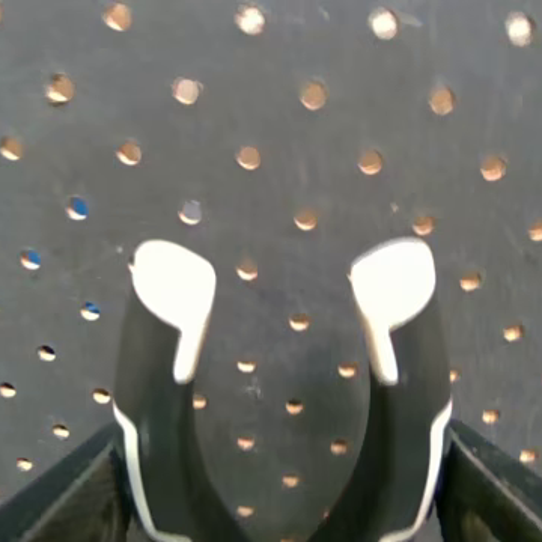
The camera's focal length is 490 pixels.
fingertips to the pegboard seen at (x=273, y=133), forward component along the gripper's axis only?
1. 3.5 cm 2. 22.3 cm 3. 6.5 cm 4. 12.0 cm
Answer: 1
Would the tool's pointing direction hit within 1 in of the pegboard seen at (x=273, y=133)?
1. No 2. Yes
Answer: 1
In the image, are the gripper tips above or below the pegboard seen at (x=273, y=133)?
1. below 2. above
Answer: 1
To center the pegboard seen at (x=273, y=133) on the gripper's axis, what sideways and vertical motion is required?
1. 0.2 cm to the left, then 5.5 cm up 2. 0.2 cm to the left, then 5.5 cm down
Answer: 1
